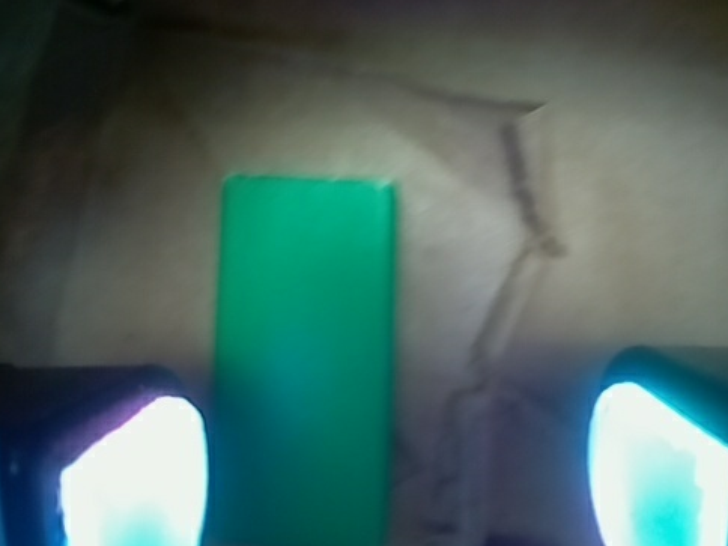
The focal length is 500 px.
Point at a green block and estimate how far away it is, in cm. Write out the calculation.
Location: (307, 269)
Edge pixels: (215, 363), (391, 369)
Apparent size = √((391 - 215)² + (369 - 363)²) = 176 px
True size ≈ 3.4 cm
Depth = focal length × true size / apparent size = 500 × 3.4 / 176 = 9.7 cm
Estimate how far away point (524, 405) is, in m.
0.095
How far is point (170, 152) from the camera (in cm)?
10.3
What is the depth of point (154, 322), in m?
0.102
